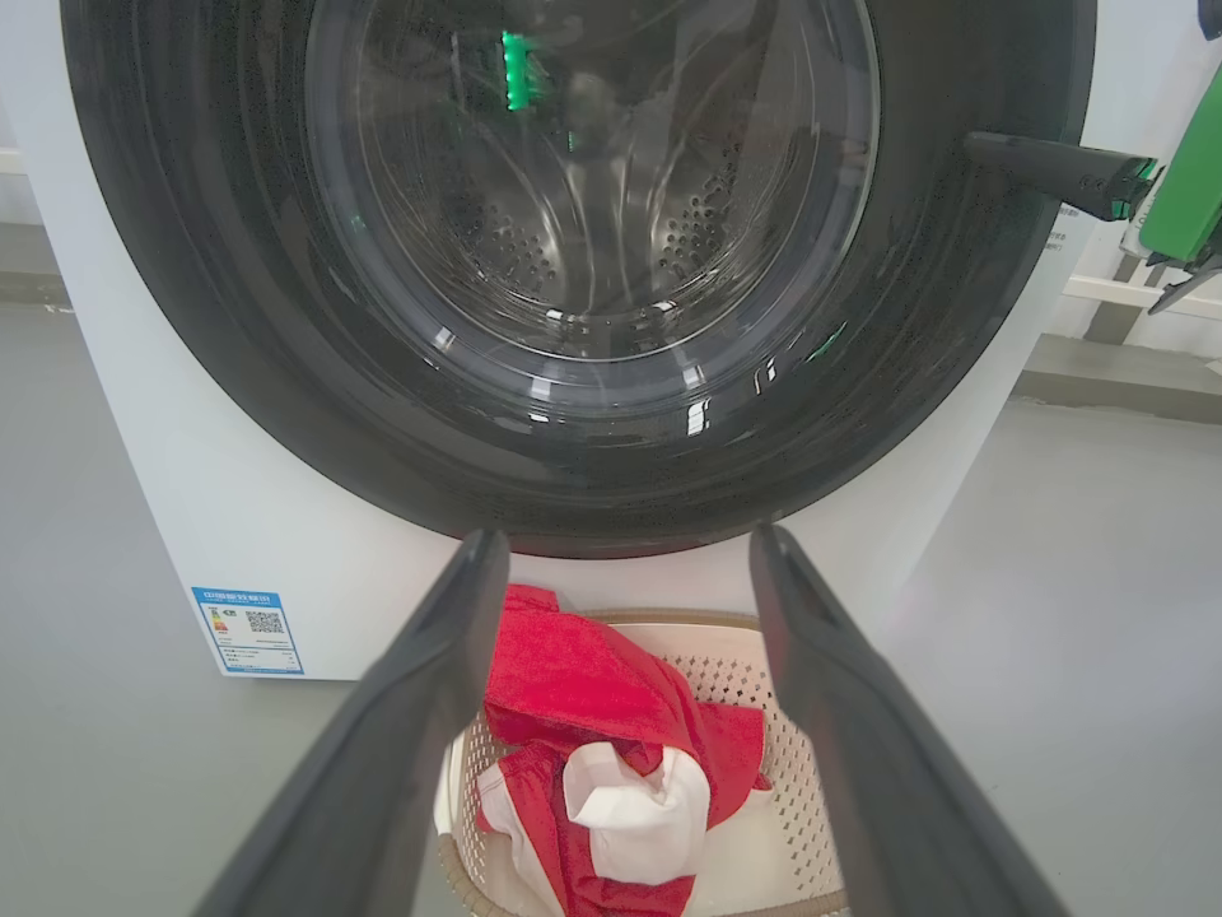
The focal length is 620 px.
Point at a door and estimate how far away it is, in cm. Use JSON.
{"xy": [589, 254], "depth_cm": 39.6}
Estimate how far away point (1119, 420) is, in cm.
133.9
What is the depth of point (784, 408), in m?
0.397
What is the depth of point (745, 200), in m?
0.369
